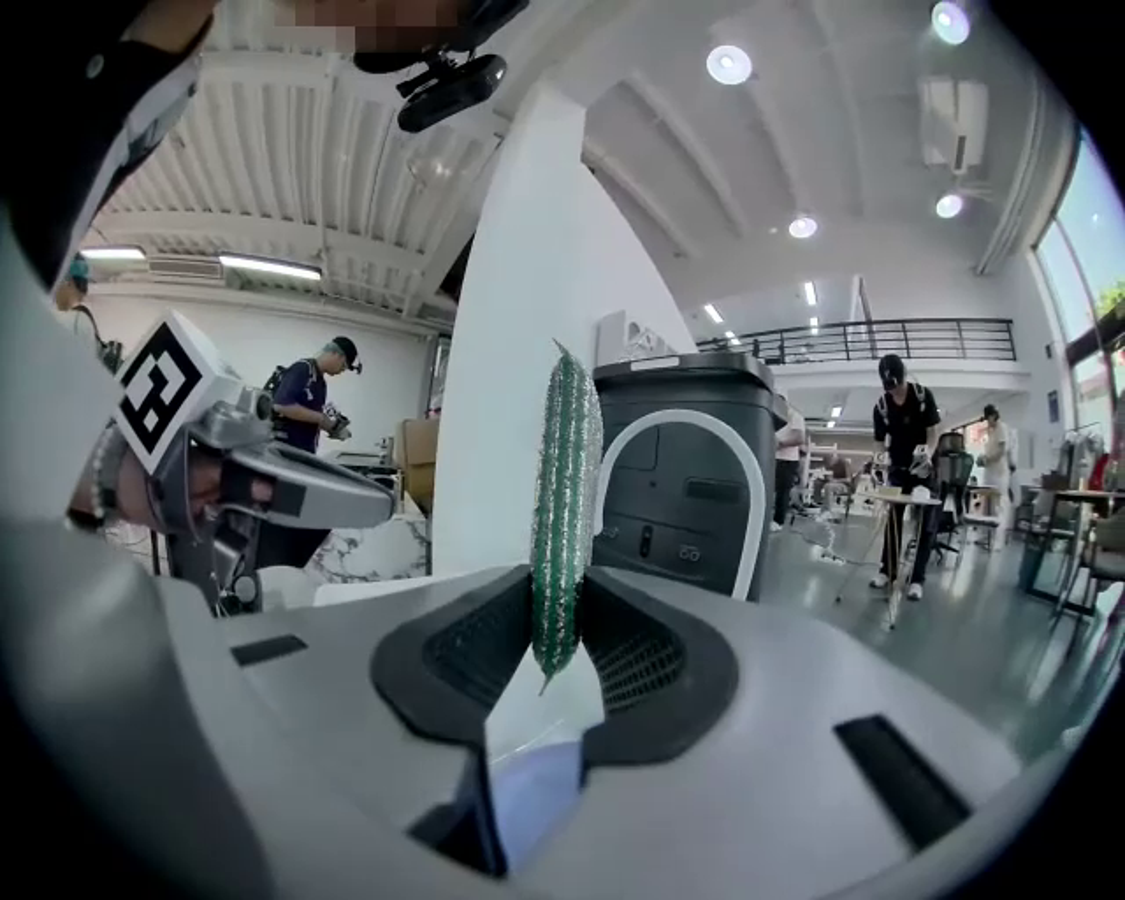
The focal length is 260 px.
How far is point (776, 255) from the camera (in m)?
3.471
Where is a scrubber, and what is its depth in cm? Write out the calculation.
Location: (568, 500)
Endpoints: (535, 509), (593, 515)
Span in pixels = sqrt((593 - 535)^2 + (515 - 509)^2) = 58 px
Actual span: about 2.3 cm
Depth = focal length * actual span / span in pixels = 260 * 2.3 / 58 = 10.3 cm
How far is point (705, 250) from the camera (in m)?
4.301
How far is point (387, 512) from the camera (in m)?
0.145
